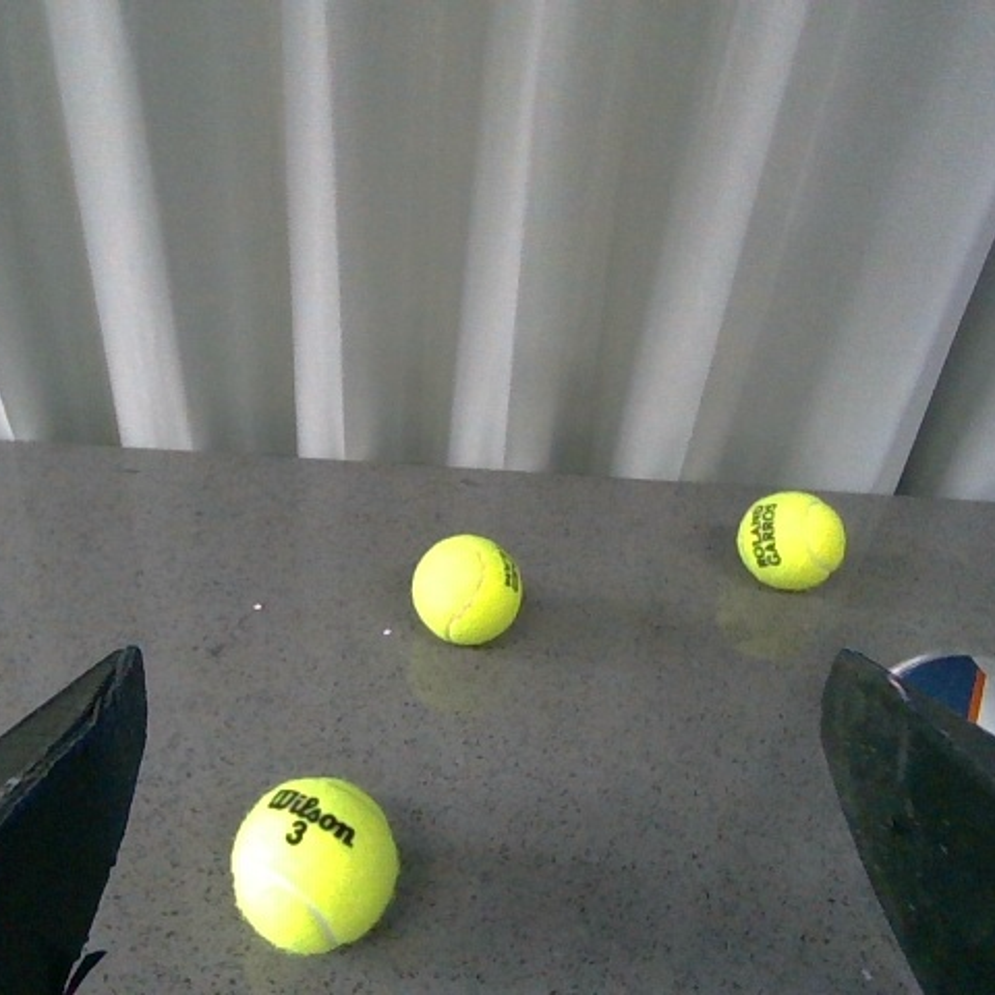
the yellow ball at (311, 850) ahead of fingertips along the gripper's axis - 137 mm
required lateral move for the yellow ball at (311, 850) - left
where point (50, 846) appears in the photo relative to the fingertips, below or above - below
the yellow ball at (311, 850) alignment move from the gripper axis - 44 mm left, then 209 mm down
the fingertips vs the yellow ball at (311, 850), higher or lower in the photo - higher
